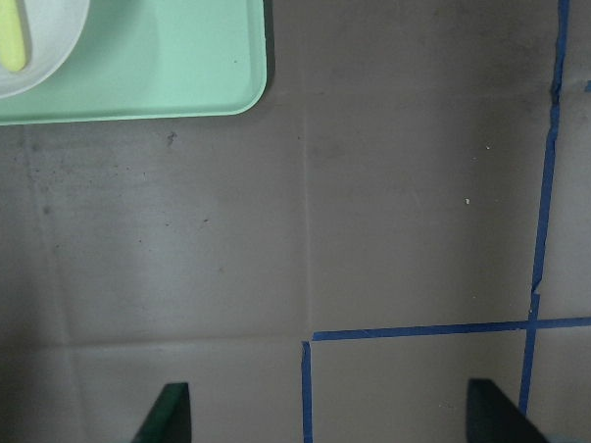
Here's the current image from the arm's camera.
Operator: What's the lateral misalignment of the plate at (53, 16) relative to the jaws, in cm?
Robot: 21.5 cm to the left to line up with the plate at (53, 16).
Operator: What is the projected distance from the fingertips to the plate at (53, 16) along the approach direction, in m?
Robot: The plate at (53, 16): 0.242 m.
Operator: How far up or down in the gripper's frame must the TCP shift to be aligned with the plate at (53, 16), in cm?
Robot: The up/down offset of the plate at (53, 16) from the tool axis, in the end effector's frame, is 21.6 cm up.
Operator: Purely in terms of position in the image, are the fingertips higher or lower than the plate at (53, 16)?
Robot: The fingertips are lower in the image.
